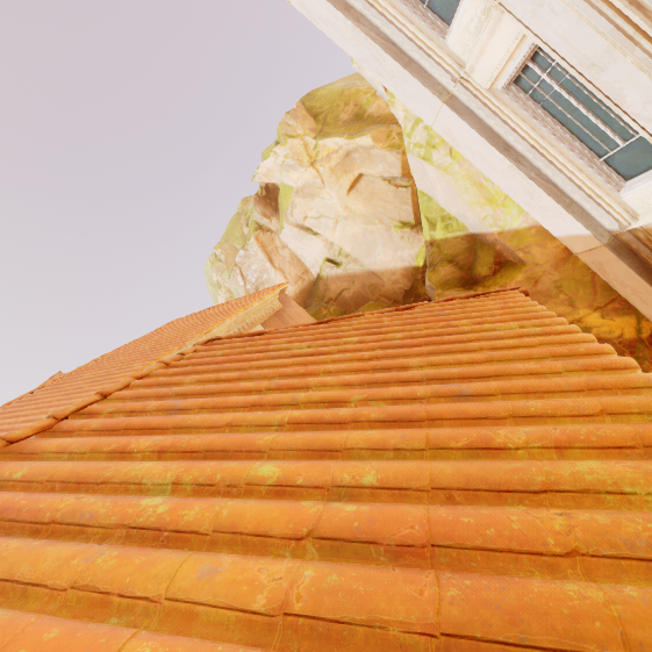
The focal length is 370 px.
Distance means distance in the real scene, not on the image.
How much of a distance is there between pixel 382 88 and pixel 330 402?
1261cm

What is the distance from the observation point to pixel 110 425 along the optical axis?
7.94ft

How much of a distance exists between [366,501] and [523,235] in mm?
9954

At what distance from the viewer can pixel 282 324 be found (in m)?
13.5

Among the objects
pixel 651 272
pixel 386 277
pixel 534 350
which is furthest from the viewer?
pixel 386 277

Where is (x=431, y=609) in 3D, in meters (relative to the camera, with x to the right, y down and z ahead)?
(0.26, 0.69, 0.89)

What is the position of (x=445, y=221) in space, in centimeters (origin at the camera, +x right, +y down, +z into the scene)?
(388, -340, 1220)

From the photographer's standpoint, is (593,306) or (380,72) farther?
(593,306)

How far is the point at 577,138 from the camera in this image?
6.25m

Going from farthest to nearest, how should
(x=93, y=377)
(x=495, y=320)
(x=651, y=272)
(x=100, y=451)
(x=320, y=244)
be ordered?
(x=320, y=244) → (x=93, y=377) → (x=651, y=272) → (x=495, y=320) → (x=100, y=451)

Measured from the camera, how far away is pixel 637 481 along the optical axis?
1204 mm

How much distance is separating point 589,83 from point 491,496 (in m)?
5.91

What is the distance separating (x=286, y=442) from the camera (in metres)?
1.82

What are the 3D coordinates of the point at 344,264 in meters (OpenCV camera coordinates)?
(0.90, -3.06, 18.61)

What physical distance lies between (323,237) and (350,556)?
60.3 ft

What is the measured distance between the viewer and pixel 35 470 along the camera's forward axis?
6.41ft

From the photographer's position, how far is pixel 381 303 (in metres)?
17.8

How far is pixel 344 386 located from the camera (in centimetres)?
249

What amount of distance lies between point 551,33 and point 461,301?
3.61m

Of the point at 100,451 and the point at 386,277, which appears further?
the point at 386,277

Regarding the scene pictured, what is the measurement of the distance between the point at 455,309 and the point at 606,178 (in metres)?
4.40

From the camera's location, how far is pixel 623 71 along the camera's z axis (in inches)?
178

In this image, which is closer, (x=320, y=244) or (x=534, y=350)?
(x=534, y=350)
